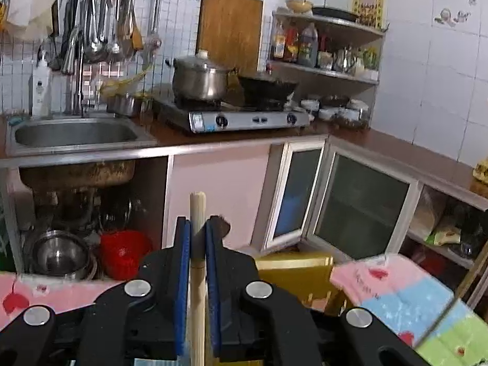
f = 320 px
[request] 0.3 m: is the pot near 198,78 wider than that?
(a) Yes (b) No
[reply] (b) No
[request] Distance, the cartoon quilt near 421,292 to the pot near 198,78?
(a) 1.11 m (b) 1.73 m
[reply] (a) 1.11 m
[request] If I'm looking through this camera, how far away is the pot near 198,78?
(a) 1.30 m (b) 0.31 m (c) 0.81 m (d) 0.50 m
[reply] (a) 1.30 m
